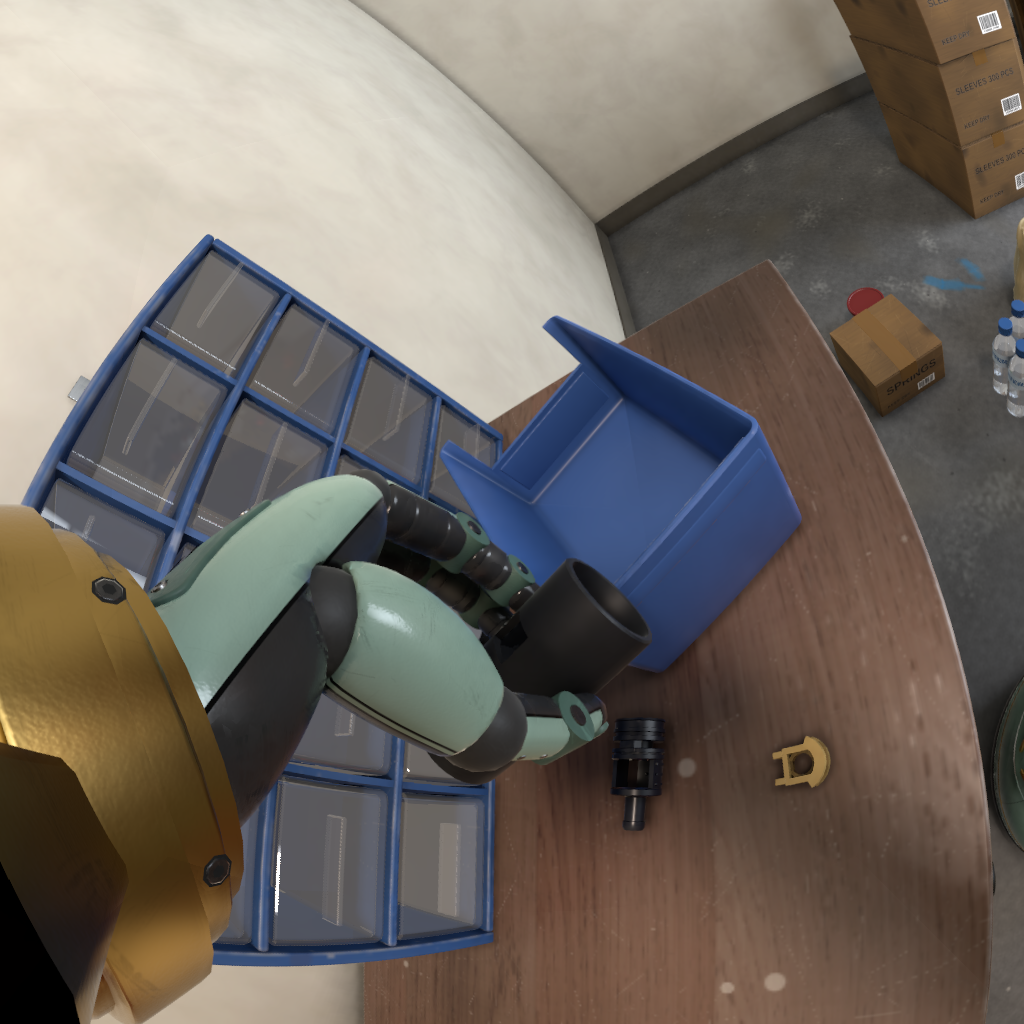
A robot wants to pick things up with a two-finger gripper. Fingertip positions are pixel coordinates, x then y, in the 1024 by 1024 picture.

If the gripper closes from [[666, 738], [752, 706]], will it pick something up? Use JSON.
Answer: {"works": false, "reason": "finger_hits_object"}

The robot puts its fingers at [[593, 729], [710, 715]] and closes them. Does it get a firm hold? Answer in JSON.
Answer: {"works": true}

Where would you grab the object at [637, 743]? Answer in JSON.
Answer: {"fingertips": [[610, 763], [692, 753]]}

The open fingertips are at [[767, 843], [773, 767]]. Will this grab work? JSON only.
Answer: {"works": false, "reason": "slips"}

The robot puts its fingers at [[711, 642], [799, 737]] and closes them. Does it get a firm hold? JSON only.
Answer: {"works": false, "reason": "finger_hits_object"}

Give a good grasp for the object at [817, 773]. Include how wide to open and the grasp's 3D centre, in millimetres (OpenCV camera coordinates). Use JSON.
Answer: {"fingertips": [[801, 811], [804, 713]], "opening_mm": 45, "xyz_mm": [129, 111, 181]}

